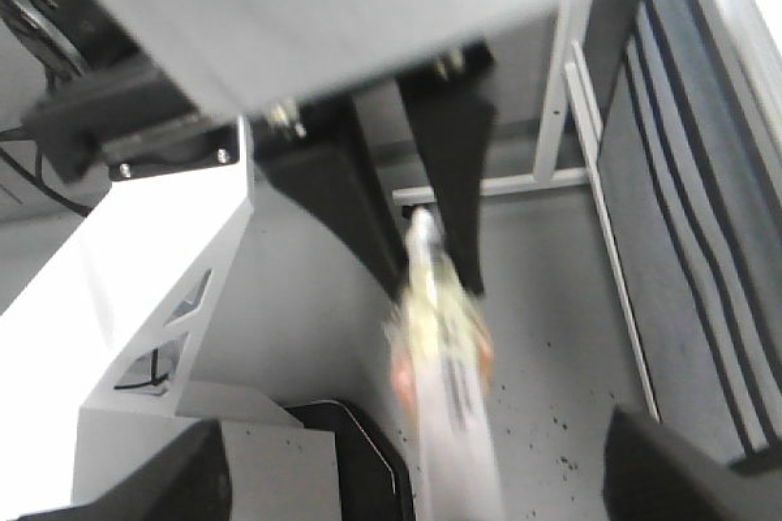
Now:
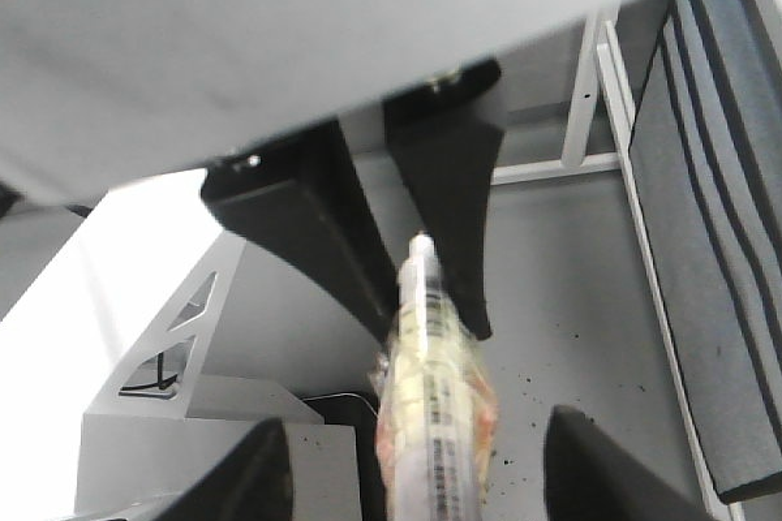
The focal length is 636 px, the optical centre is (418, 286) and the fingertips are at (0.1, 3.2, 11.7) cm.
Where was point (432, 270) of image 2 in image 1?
[434, 235]
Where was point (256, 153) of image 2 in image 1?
[303, 124]
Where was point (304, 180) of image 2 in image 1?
[339, 143]
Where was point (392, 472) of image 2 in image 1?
[413, 386]
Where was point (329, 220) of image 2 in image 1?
[356, 181]
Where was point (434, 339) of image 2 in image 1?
[441, 288]
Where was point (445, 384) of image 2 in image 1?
[453, 322]
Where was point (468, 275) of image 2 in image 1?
[466, 239]
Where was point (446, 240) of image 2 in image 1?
[449, 206]
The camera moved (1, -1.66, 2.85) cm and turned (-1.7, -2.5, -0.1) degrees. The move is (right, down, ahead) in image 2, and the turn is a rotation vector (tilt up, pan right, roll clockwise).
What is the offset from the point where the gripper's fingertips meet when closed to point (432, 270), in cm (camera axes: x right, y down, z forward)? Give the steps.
In image 1: (434, 235)
Lens distortion: small
Corrected for the turn = (434, 235) rotated by (1.7, 2.5, 0.1) degrees = (462, 216)
Parallax in y = 216 - 270 = -54 px
Pixels from centre = 216 - 286 = -70 px
Depth = (focal length * move down - pixels from centre * move ahead) / parallax = (636 * (-1.66) - (-70) * 2.85) / (-54) = (-1055.76 - (-199.5)) / (-54) = -856.26 / (-54) = 15.9 cm
Right of the camera = (x - centre x) * depth / focal length = (432 - 418) * 15.9 / 636 = 0.3 cm
Down from the camera = (y - centre y) * depth / focal length = (270 - 286) * 15.9 / 636 = -0.4 cm
Offset = (right, down, depth) - fingertips = (0.3, -0.4, 15.9) - (0.1, 3.2, 11.7) = (0.2, -3.6, 4.2) cm
Is that point where the fingertips would close? no
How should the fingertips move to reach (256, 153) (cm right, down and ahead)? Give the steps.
In image 1: (303, 124)
Lens distortion: small
Corrected for the turn = (303, 124) rotated by (1.7, 2.5, 0.1) degrees = (331, 105)
Parallax in x = 331 - 256 = 75 px
Pixels from centre = 331 - 418 = -87 px
Depth = (focal length * move right - pixels from centre * move ahead) / parallax = (636 * 1 - (-87) * 2.85) / 75 = (636 - (-247.95)) / 75 = 883.95 / 75 = 11.8 cm
Right of the camera = (x - centre x) * depth / focal length = (256 - 418) * 11.8 / 636 = -3.0 cm
Down from the camera = (y - centre y) * depth / focal length = (153 - 286) * 11.8 / 636 = -2.5 cm
Offset = (right, down, depth) - fingertips = (-3.0, -2.5, 11.8) - (0.1, 3.2, 11.7) = (-3.1, -5.7, 0.1) cm
Is that point where the fingertips would close? no
